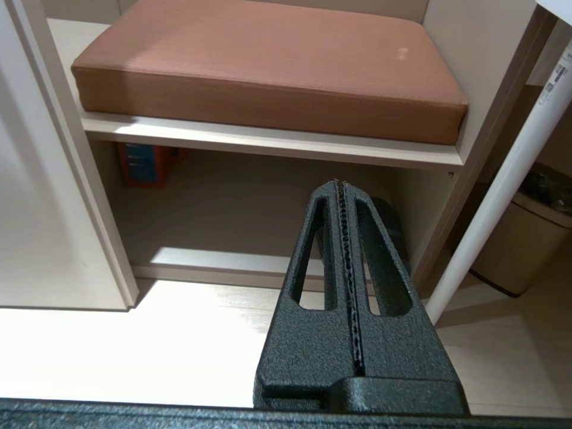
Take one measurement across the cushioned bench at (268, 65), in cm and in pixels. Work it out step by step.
Real size: about 65.2 cm
Edges: (86, 48), (456, 83)
Apparent size = sqrt((456 - 86)^2 + (83 - 48)^2) = 372 px
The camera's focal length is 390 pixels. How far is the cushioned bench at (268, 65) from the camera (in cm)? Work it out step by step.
Distance from the camera = focal length * real size / apparent size = 390 * 65.2 / 372 = 68.4 cm
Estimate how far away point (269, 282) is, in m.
0.937
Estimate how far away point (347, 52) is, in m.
0.748
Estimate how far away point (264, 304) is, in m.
0.918
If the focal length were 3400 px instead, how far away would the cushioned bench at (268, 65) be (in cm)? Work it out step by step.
Distance from the camera = focal length * real size / apparent size = 3400 * 65.2 / 372 = 595.9 cm
